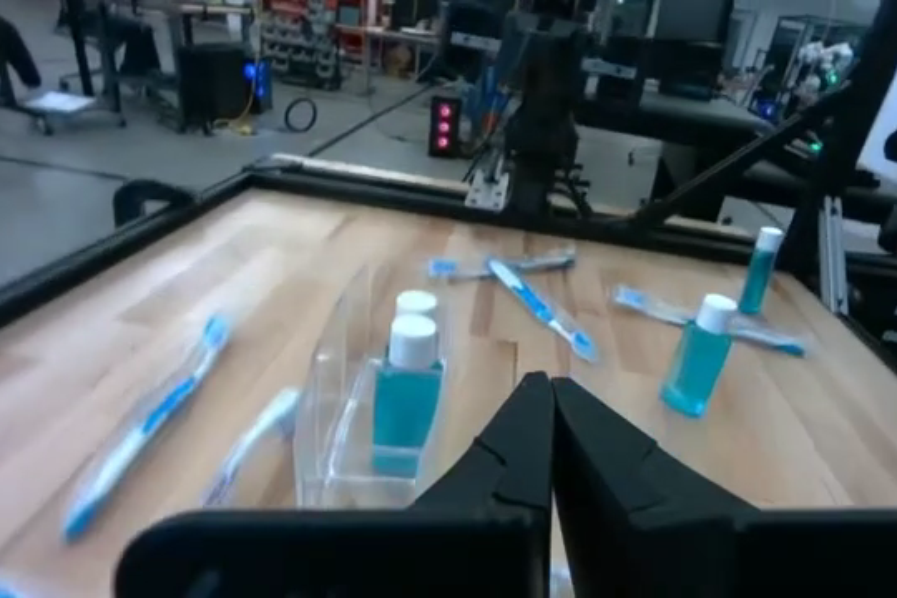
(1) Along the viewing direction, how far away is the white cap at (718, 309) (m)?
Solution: I'd say 0.375 m.
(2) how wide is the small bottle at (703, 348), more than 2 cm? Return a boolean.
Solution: True
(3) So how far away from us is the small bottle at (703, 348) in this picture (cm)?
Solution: Its depth is about 39.0 cm.
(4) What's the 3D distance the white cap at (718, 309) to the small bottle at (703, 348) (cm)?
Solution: Approximately 3.2 cm.
